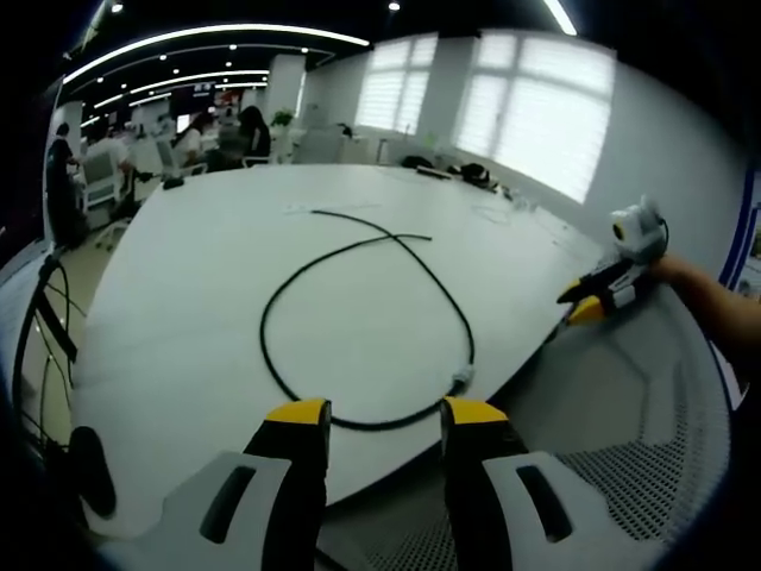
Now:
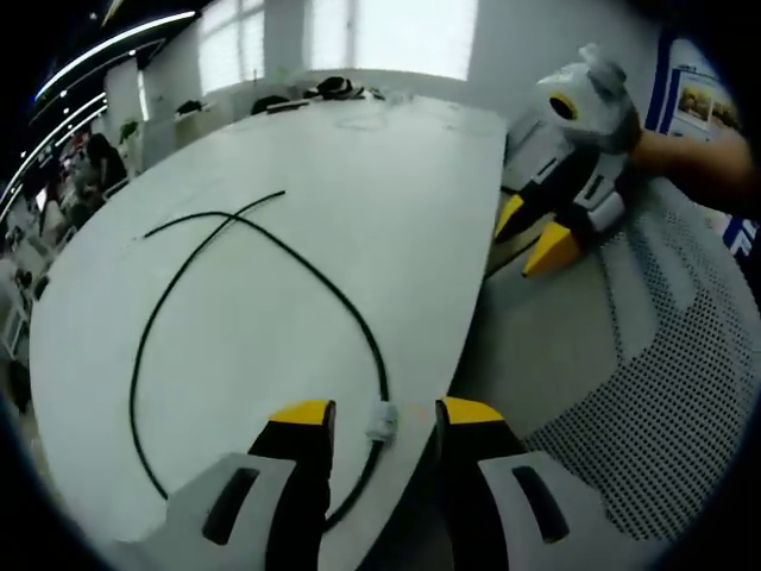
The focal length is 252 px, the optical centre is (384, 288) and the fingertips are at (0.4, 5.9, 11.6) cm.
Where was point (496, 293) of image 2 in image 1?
[549, 351]
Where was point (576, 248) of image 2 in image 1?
[602, 315]
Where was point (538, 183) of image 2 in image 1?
[592, 275]
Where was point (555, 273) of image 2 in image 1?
[590, 335]
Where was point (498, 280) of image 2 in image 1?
[554, 343]
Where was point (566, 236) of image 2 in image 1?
[597, 303]
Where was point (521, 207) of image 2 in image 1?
[578, 286]
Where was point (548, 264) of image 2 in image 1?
[584, 319]
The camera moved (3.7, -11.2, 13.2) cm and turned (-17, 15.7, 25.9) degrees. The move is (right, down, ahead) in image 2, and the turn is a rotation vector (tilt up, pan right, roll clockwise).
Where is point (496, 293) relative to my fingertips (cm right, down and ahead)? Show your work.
In image 1: (549, 351)
Lens distortion: noticeable, but triangulation still works here
With the camera's turn undone = (549, 351) rotated by (17, -15.7, -25.9) degrees = (460, 219)
Parallax in y = 219 - 293 = -74 px
Pixels from centre = 219 - 288 = -69 px
Depth = (focal length * move down - pixels from centre * move ahead) / parallax = (252 * (-11.2) - (-69) * 13.2) / (-74) = (-2822.4 - (-910.8)) / (-74) = -1911.6 / (-74) = 25.8 cm
Right of the camera: about 12.3 cm
Down from the camera: about 0.5 cm
Offset = (right, down, depth) - fingertips = (12.3, 0.5, 25.8) - (0.4, 5.9, 11.6) = (11.9, -5.4, 14.2) cm
Would the fingertips close on that exact spot? no
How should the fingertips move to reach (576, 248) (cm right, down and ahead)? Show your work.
In image 1: (602, 315)
Lens distortion: too large to triangulate
Depth by eye: about 15.0 cm
Right of the camera: about 14.7 cm
Down from the camera: about -3.1 cm
Offset = (right, down, depth) - fingertips = (14.7, -3.1, 15.0) - (0.4, 5.9, 11.6) = (14.3, -9.0, 3.4) cm
Would the fingertips close on that exact spot? no
